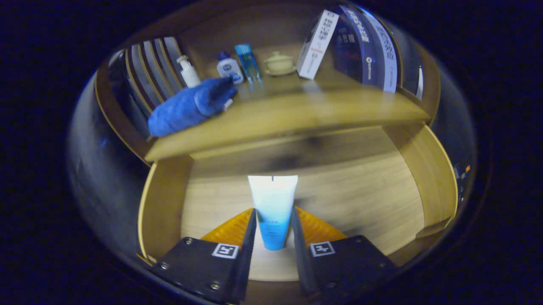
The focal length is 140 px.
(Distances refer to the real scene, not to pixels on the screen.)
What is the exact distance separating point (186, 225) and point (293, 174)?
0.822 ft

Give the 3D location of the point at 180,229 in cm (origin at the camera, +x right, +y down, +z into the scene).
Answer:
(-20.0, 17.3, 20.3)

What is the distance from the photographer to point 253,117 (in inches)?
7.02

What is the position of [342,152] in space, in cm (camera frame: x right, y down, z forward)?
(13.2, -1.3, 24.9)

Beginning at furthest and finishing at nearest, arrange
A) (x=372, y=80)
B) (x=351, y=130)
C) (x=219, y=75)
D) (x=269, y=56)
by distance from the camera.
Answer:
(x=219, y=75) → (x=269, y=56) → (x=351, y=130) → (x=372, y=80)

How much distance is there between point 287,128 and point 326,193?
5.40 inches

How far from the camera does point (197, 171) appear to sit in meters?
0.297

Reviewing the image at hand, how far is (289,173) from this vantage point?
24.6cm

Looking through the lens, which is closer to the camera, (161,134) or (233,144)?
(233,144)

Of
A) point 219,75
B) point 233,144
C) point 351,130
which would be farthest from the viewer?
point 219,75

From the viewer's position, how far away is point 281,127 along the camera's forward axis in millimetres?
150

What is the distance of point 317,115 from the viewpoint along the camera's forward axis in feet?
0.504

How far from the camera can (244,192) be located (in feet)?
0.785

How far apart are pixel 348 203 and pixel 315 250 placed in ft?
0.514

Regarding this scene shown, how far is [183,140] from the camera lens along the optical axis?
0.186m

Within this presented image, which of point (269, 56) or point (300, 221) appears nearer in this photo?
point (300, 221)

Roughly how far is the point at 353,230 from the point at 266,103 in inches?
10.24

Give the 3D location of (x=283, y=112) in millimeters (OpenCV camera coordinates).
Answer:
(11, -68, 172)

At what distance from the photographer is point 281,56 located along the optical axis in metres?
0.255

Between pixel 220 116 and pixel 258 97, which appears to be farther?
pixel 258 97

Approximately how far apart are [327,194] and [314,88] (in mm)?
215

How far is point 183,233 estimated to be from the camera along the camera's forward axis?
19.9 centimetres

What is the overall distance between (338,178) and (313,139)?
112 millimetres
